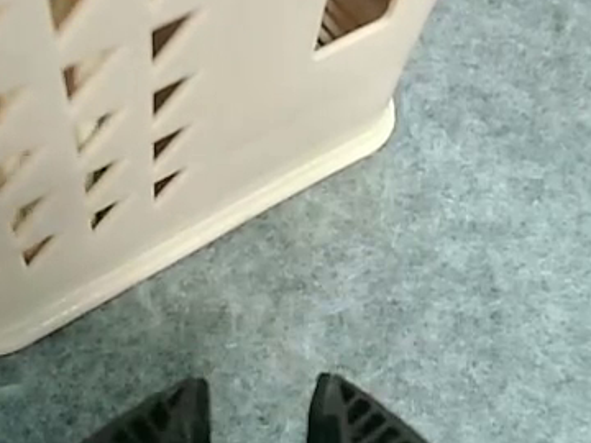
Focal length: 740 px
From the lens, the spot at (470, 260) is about 0.200 m away.
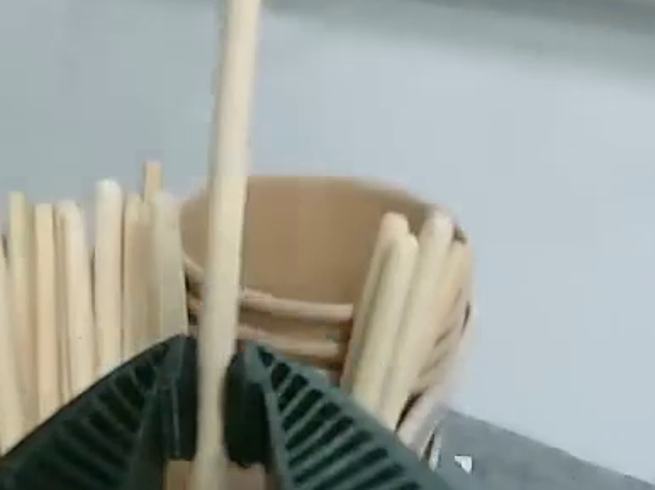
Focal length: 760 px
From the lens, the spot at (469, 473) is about 0.394 m away.
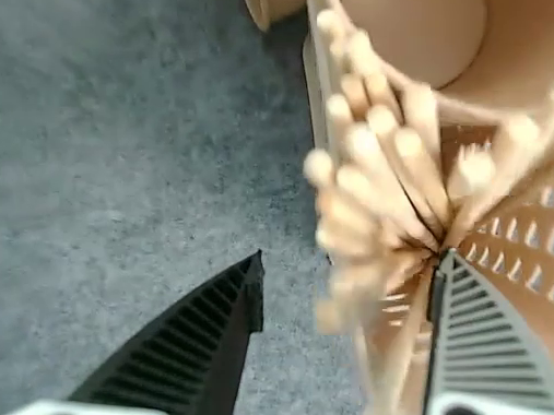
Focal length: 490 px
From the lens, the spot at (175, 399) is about 0.086 m away.
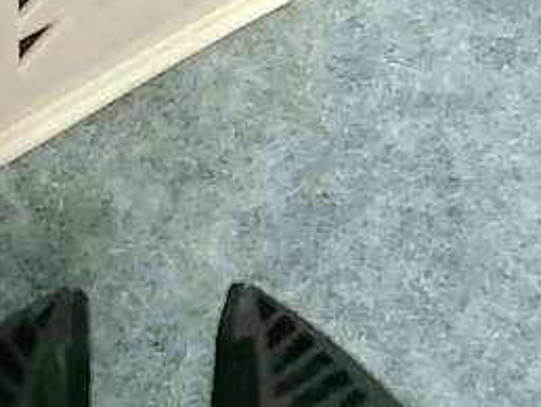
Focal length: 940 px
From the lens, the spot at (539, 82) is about 0.217 m away.
